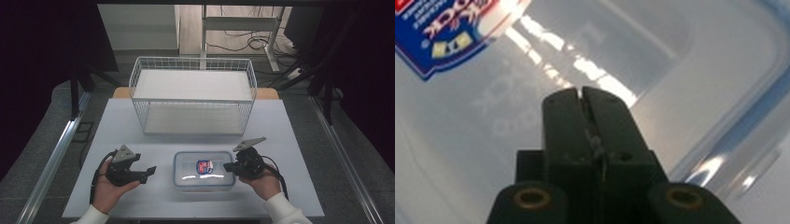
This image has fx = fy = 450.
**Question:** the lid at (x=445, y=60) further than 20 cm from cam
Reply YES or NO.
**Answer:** NO

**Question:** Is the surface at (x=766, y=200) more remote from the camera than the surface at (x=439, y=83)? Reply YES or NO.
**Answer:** YES

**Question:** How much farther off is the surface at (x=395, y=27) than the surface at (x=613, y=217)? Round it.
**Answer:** 5 cm

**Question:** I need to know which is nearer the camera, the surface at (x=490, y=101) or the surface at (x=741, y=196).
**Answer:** the surface at (x=490, y=101)

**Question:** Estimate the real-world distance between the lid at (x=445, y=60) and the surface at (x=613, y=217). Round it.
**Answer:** 8 cm

